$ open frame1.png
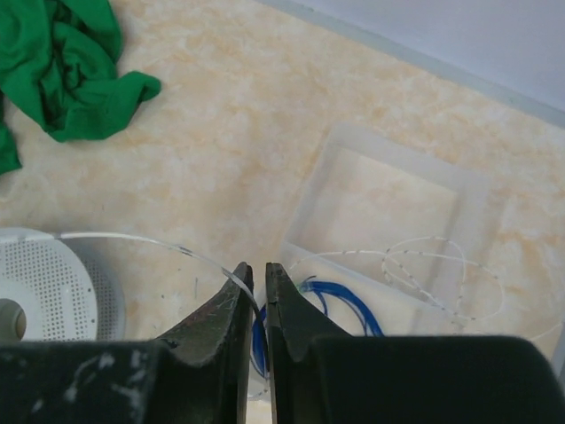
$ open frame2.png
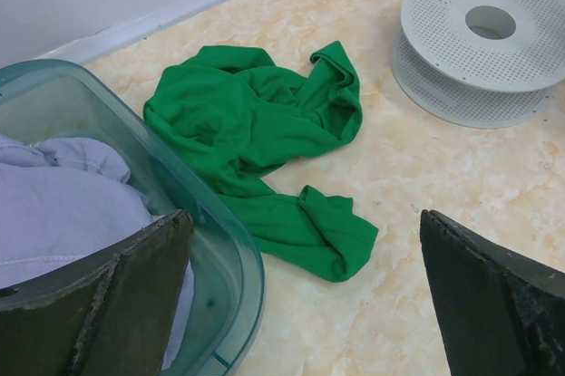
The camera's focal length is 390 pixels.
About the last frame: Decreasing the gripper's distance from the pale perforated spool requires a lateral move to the right.
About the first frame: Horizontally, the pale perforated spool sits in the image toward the left.
